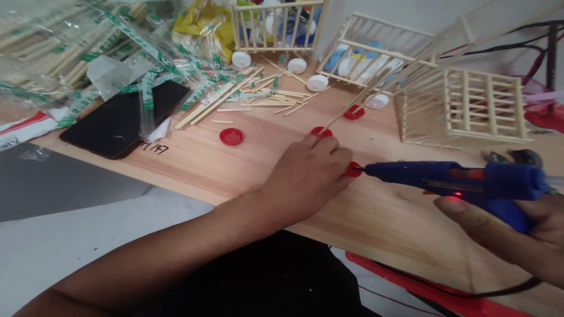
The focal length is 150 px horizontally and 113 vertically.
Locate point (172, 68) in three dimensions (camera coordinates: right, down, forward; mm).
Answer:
(-154, -168, 192)

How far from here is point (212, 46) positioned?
0.716 feet

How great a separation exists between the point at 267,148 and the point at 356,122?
0.16 meters

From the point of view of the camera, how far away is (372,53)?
0.20 m

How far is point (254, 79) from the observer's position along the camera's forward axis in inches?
10.00

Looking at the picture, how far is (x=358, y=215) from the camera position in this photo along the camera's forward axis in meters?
0.21

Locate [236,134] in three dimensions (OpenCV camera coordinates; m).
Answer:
(-0.064, -0.044, 0.207)

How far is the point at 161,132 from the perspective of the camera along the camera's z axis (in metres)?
0.19

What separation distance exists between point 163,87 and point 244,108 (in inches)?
4.83

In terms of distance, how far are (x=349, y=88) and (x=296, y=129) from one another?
5.94 inches

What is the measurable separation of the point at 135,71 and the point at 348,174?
1.163 feet

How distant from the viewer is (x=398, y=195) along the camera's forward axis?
0.779 ft

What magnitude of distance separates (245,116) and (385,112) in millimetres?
241

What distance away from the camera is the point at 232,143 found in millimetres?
210

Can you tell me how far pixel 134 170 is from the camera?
6.80 inches

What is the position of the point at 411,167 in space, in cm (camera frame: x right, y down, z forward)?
(11.5, 1.0, 15.5)

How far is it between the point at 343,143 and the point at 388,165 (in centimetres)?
9.1

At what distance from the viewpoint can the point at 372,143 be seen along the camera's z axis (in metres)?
0.26
